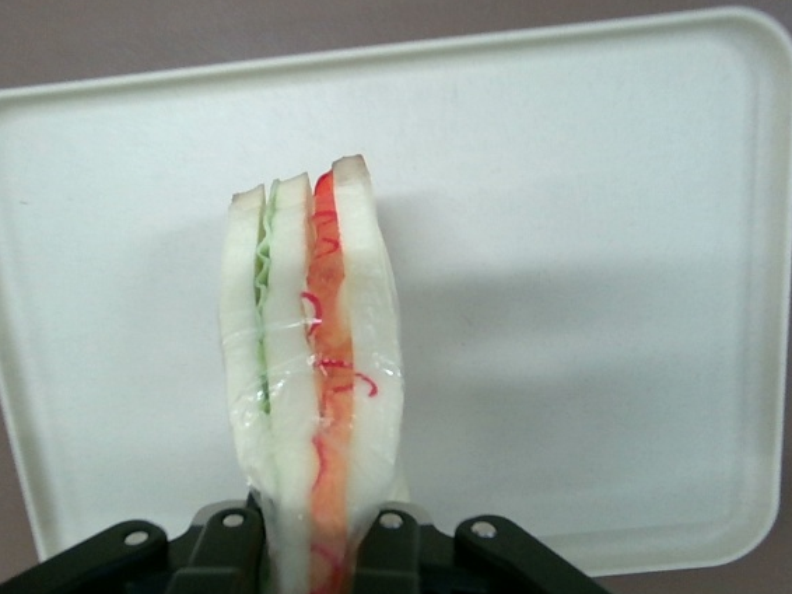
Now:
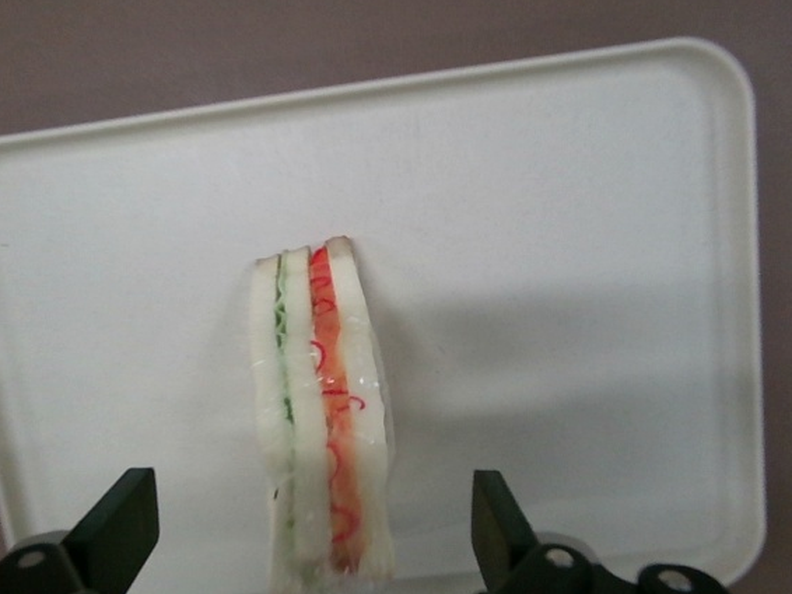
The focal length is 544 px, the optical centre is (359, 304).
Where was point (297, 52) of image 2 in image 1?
[333, 9]
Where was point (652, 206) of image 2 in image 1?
[689, 183]
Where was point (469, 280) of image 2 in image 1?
[500, 253]
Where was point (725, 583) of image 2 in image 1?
[735, 558]
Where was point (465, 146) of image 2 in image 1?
[502, 114]
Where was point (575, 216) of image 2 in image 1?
[611, 190]
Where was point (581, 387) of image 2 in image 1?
[606, 363]
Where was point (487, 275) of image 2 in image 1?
[518, 247]
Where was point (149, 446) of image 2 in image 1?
[169, 411]
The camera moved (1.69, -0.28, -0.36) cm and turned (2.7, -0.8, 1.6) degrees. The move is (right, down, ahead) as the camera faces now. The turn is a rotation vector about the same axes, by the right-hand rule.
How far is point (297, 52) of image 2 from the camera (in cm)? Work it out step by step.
In image 1: (333, 9)
Lens distortion: small
With the camera's turn undone = (333, 9) rotated by (-2.7, 0.8, -1.6) degrees = (333, 42)
Shift in x = 333 - 297 = 36 px
Pixels from centre = 333 - 359 = -26 px
Depth = (focal length * move right - pixels from centre * move ahead) / shift = (544 * 1.69 - (-26) * (-0.36)) / 36 = (919.36 - 9.36) / 36 = 910 / 36 = 25.3 cm
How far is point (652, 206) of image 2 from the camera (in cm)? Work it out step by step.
In image 1: (689, 183)
Lens distortion: small
With the camera's turn undone = (689, 183) rotated by (-2.7, 0.8, -1.6) degrees = (693, 200)
Shift in x = 693 - 652 = 41 px
Pixels from centre = 693 - 359 = 334 px
Depth = (focal length * move right - pixels from centre * move ahead) / shift = (544 * 1.69 - 334 * (-0.36)) / 41 = (919.36 - (-120.24)) / 41 = 1039.6 / 41 = 25.4 cm
